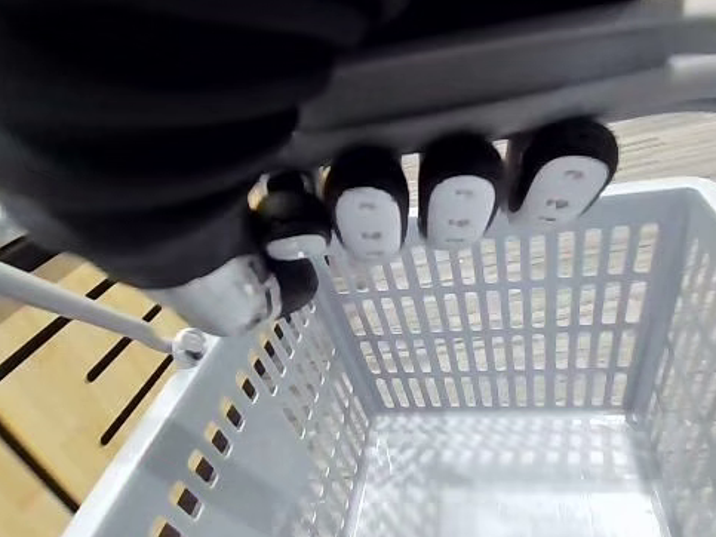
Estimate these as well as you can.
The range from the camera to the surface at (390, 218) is 0.085 meters.
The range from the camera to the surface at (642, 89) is 0.065 meters.
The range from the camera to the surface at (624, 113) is 0.070 meters.
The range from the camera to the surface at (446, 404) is 0.355 meters.
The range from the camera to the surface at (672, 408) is 0.252 meters.
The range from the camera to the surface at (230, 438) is 0.215 meters.
